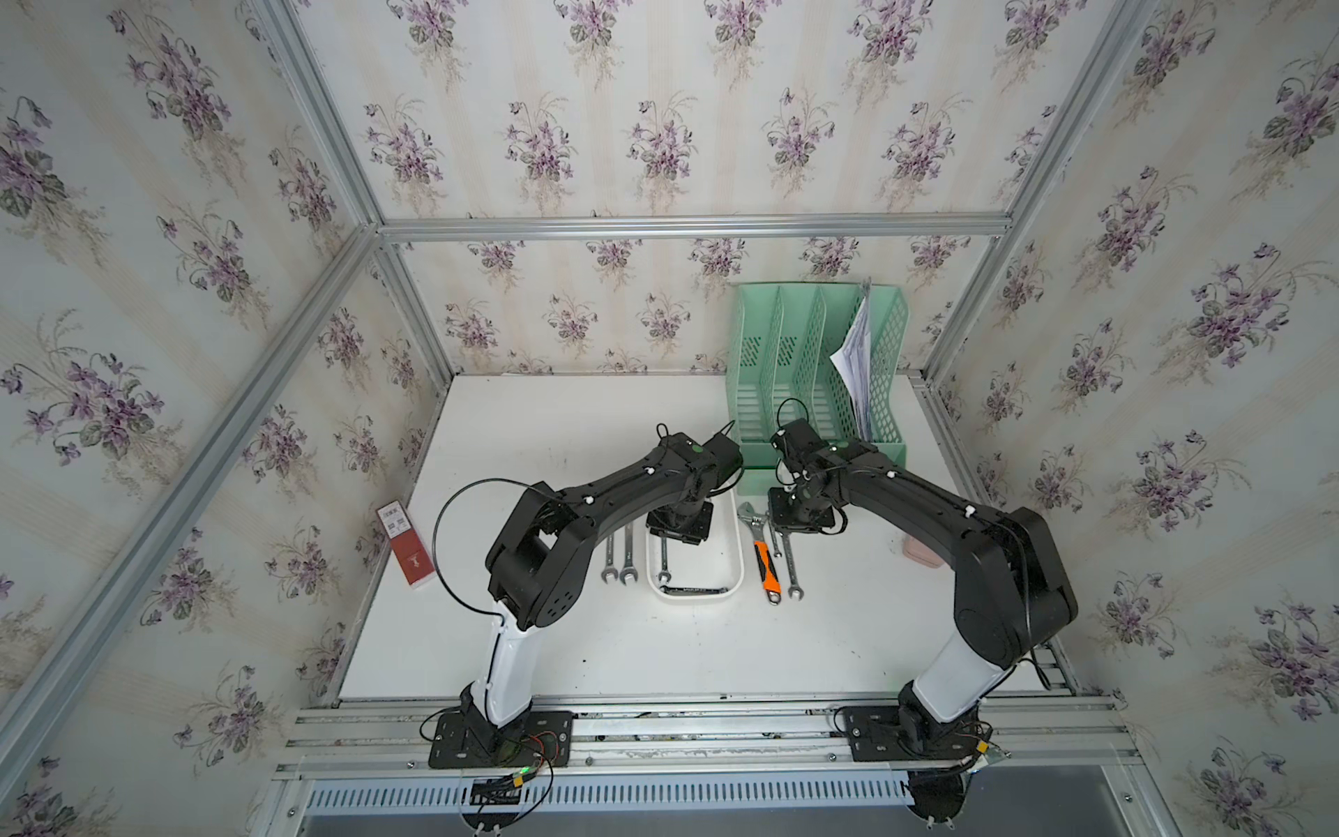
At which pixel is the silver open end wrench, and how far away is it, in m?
(795, 589), 0.893 m
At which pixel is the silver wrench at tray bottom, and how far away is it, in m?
(670, 590), 0.892 m
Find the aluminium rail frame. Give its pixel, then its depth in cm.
(626, 751), 74.1 cm
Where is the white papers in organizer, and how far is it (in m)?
(853, 356), 0.883 m
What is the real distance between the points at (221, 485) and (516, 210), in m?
0.640
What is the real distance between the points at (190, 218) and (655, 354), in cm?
82.9
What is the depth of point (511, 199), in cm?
94.4
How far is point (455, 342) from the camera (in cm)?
119.1
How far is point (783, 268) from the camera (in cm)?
107.2
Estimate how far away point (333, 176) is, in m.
0.858
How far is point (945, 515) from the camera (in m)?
0.519
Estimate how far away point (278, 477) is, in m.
0.749
